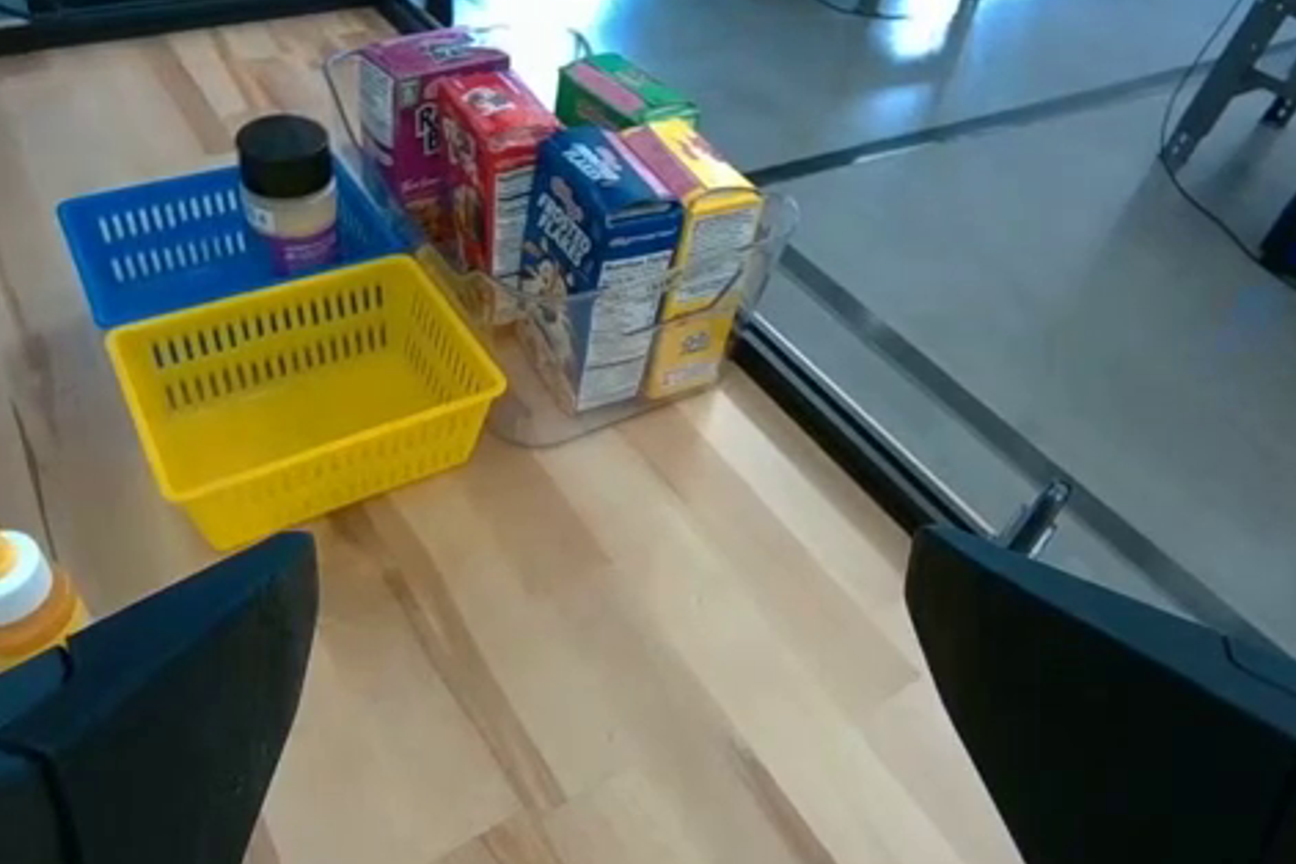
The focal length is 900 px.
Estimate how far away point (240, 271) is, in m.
0.527
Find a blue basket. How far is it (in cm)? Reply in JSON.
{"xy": [160, 240], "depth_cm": 50.0}
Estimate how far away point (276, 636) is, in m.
0.093
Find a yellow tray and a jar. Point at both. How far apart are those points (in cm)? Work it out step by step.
Yellow tray: pixel (315, 386), depth ≈ 46.8 cm
Jar: pixel (284, 141), depth ≈ 42.4 cm
Gap in the image plane ≈ 11.4 cm
Depth gap = 46.8 − 42.4 = 4.4 cm
Total distance = √(gap in the image plane² + depth gap²) = √(11.4² + 4.4²) = 12.2 cm
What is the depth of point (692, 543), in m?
0.424
